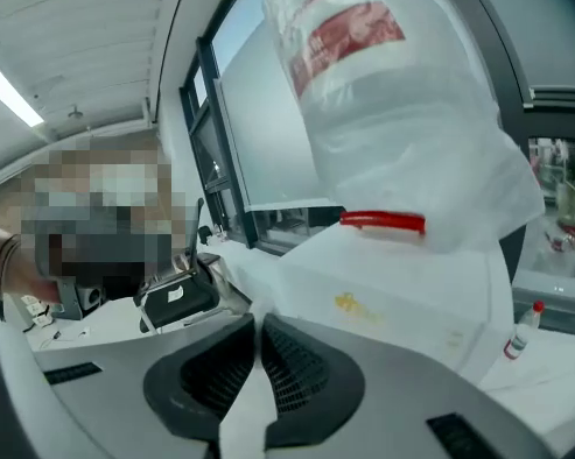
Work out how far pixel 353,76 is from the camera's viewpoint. It's roughly 13.4 cm from the lens.
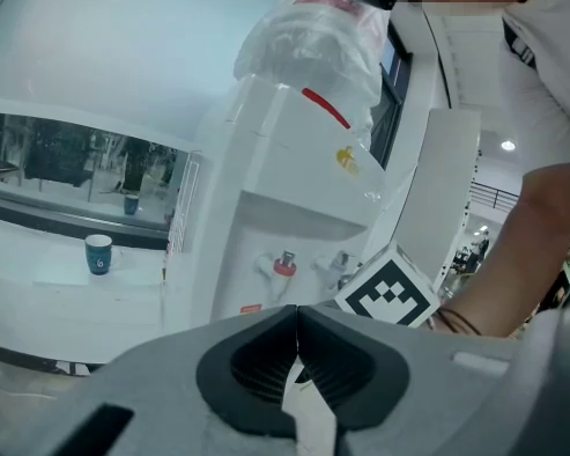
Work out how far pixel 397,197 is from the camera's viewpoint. It's roughly 120.5 cm from the lens.
